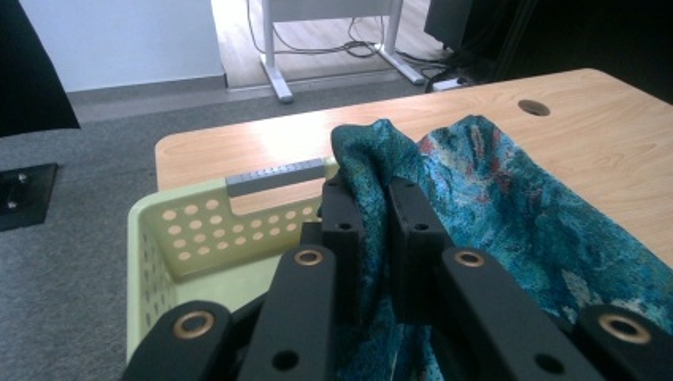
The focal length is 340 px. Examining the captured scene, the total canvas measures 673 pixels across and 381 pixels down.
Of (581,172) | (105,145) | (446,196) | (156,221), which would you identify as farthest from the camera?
(105,145)

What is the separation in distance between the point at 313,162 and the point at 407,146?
15.4cm

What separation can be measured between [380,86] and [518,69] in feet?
2.204

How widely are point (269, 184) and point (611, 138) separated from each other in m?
0.508

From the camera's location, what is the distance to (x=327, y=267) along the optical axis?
6.9cm

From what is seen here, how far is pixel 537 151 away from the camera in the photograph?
0.454 m

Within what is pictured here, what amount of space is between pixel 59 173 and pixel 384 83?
1537 millimetres

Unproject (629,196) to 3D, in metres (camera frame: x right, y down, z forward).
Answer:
(0.348, 0.008, 0.402)

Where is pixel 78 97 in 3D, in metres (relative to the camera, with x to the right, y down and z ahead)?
(-1.136, -0.409, 1.511)

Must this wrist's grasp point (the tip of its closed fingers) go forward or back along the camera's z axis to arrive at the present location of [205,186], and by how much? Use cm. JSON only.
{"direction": "forward", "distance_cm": 13.7}

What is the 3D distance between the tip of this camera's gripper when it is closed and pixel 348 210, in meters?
0.022

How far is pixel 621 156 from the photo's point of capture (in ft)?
1.507

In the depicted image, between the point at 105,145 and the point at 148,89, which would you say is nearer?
the point at 105,145

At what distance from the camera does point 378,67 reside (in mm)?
2041

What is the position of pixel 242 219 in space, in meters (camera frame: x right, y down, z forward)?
(-0.074, 0.024, 0.275)

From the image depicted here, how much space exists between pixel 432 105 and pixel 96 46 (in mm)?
1524

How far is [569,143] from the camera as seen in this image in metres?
0.474

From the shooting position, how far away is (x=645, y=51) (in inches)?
47.05

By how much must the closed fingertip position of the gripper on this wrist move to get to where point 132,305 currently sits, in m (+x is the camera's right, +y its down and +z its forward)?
(-0.118, 0.055, 0.069)

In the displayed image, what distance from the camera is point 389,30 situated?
204.6 centimetres

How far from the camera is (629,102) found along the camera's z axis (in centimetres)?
57.7

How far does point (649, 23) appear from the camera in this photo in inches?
46.09

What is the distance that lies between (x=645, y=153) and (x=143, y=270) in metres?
0.612

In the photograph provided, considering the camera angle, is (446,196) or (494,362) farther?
(446,196)

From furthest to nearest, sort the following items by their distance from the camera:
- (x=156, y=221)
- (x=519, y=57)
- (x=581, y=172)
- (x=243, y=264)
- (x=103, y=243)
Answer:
1. (x=519, y=57)
2. (x=103, y=243)
3. (x=581, y=172)
4. (x=243, y=264)
5. (x=156, y=221)

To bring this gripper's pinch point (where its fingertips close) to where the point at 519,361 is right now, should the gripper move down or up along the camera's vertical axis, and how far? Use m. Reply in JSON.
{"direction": "down", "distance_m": 0.017}

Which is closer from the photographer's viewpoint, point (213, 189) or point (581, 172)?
point (213, 189)
